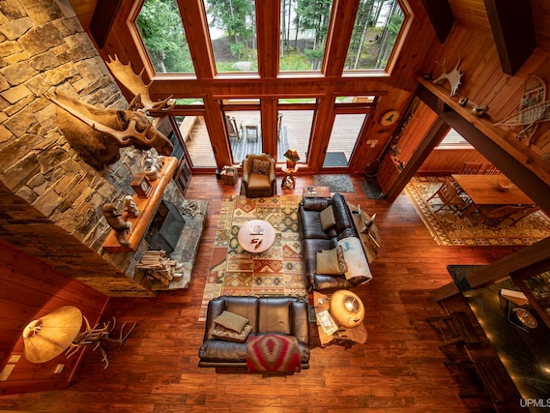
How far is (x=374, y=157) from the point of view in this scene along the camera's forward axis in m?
6.33

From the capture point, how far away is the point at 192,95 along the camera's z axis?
184 inches

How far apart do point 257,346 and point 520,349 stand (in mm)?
3578

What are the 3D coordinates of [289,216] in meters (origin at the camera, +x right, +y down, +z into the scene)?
(0.35, 0.25, 5.46)

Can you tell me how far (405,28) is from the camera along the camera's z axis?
13.5ft

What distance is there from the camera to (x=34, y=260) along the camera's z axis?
2845mm

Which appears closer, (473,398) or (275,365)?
(275,365)

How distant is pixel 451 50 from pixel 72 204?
656 centimetres

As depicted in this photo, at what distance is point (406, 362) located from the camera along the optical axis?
3610 millimetres

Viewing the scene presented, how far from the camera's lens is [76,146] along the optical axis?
2498mm

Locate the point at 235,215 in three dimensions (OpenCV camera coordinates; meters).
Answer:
(-1.04, 0.22, 5.46)

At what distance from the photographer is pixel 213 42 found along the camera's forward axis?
416 centimetres

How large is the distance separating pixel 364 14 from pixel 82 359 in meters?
7.79

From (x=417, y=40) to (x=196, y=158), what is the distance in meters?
5.98

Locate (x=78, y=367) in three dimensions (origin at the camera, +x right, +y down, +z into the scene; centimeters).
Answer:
(-323, 263, 335)

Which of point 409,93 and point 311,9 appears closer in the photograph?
point 311,9

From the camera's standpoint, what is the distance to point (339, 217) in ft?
15.1

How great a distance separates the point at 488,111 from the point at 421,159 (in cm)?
158

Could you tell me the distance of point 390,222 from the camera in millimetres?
5525

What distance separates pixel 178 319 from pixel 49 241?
238 cm

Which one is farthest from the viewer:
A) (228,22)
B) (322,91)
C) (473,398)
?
(322,91)

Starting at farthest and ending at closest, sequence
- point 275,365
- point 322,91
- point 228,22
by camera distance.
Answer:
point 322,91 > point 228,22 > point 275,365
